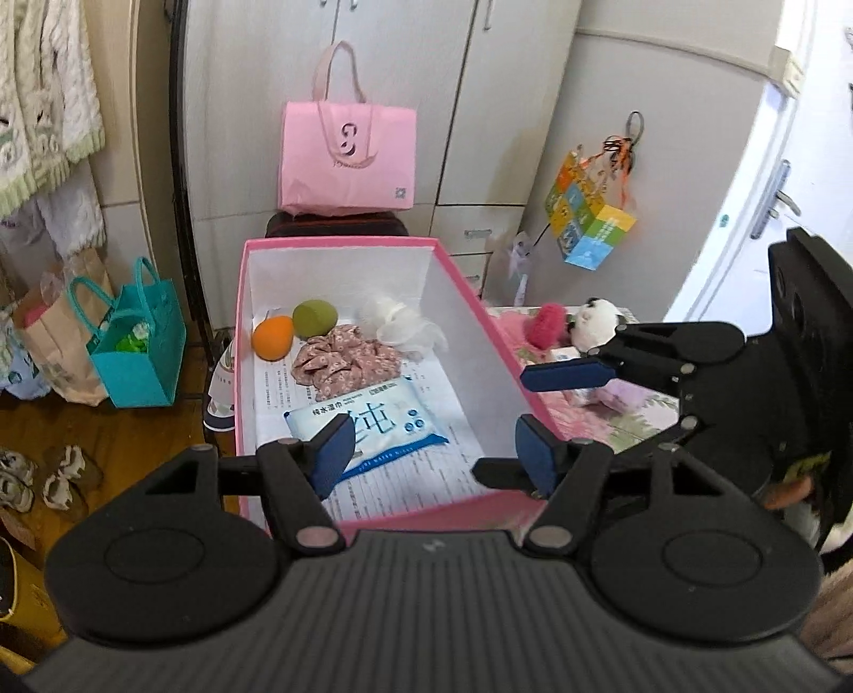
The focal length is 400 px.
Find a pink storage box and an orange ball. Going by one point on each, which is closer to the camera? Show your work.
Pink storage box: pixel (345, 270), depth ≈ 40.9 cm
Orange ball: pixel (273, 335), depth ≈ 36.8 cm
Comparison: 36.8 < 40.9
Closer: orange ball
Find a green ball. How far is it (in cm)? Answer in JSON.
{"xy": [315, 319], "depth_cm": 39.6}
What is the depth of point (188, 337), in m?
1.07
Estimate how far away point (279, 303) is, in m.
0.41
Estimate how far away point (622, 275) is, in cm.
92.9
